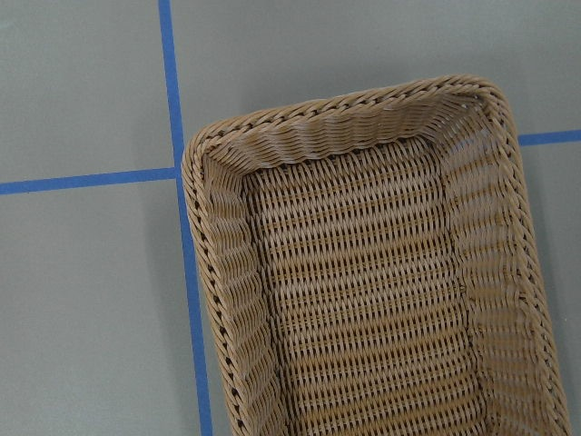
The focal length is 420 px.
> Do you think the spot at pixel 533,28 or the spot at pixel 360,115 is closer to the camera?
The spot at pixel 360,115
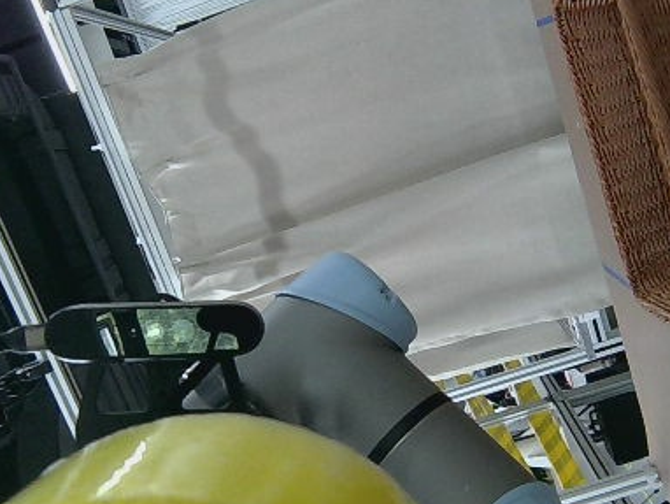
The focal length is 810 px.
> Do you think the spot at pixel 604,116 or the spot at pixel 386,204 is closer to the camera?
The spot at pixel 604,116
